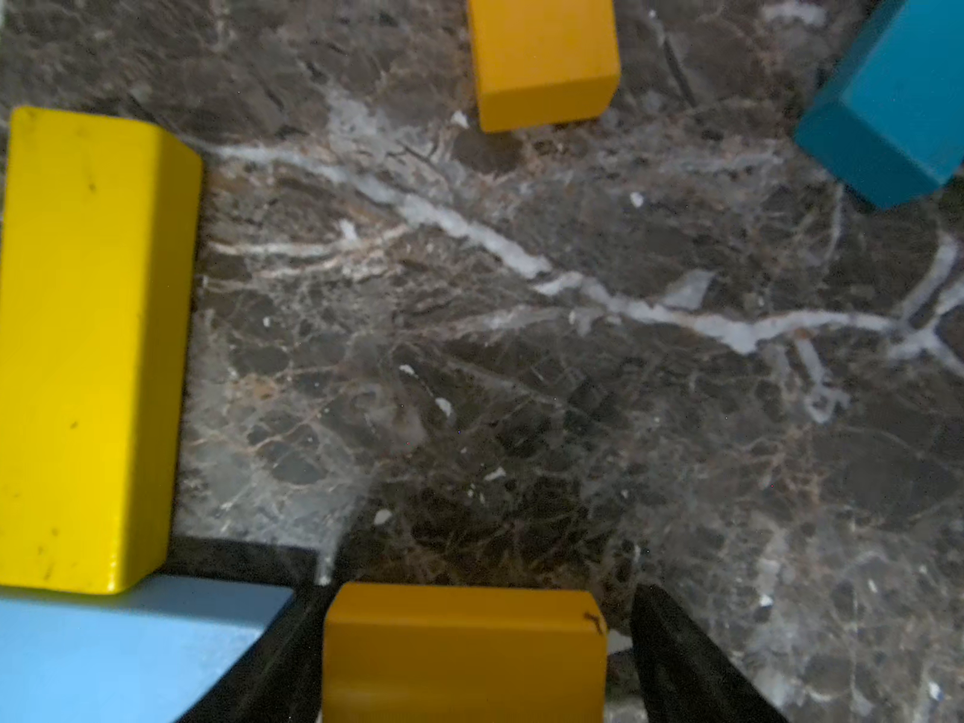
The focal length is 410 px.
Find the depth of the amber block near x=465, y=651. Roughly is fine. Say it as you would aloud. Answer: Three inches.
